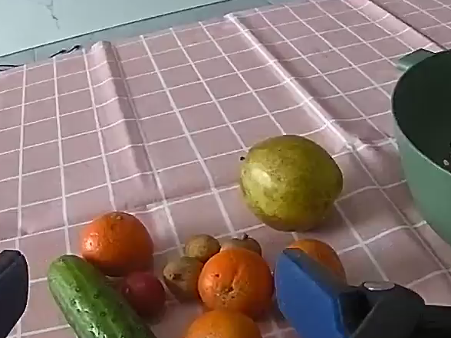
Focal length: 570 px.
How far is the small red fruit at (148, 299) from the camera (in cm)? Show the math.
Actual size ≈ 3.0 cm
Edges: (131, 274), (159, 314)
Apparent size = √((159 − 131)² + (314 − 274)²) = 49 px
Depth = focal length × actual size ÷ apparent size = 570 × 3.0 ÷ 49 = 34.9 cm
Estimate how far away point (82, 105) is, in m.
0.601
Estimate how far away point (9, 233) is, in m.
0.438
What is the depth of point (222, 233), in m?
0.396
